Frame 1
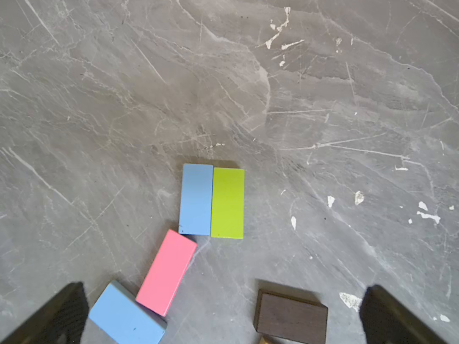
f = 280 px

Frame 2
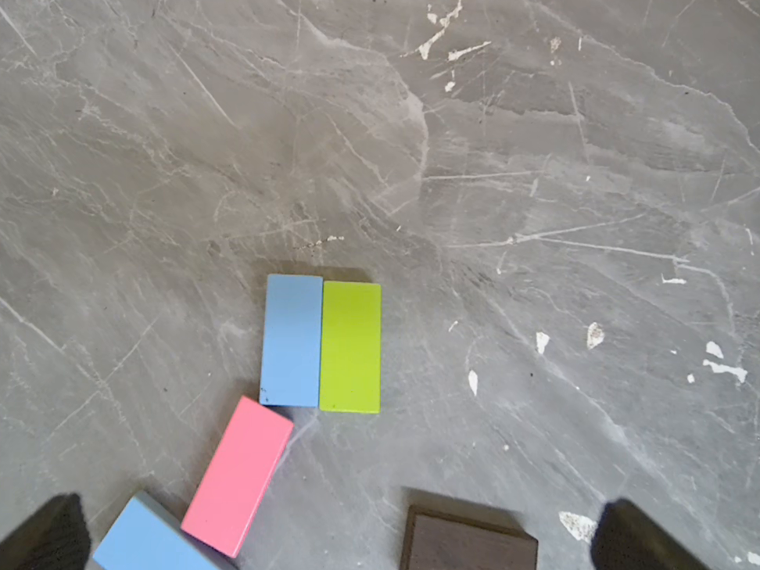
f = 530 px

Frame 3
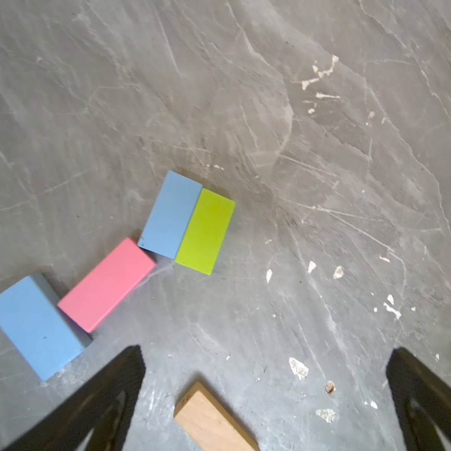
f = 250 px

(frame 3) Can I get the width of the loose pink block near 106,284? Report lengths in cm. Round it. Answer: 3 cm
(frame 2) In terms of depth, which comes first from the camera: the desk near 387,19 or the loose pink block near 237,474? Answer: the loose pink block
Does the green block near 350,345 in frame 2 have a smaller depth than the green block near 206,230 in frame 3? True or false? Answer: false
